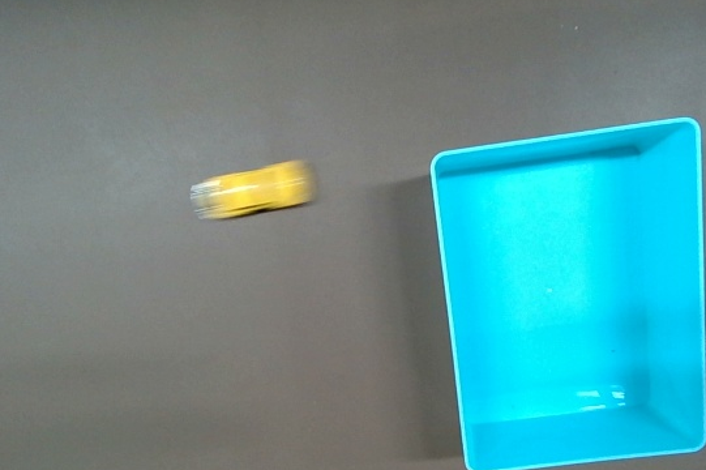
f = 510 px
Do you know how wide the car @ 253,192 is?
4.6 centimeters.
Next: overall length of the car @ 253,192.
14.2 centimeters.
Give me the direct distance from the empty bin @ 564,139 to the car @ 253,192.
33.3 centimeters.
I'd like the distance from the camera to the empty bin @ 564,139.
45.4 centimeters.
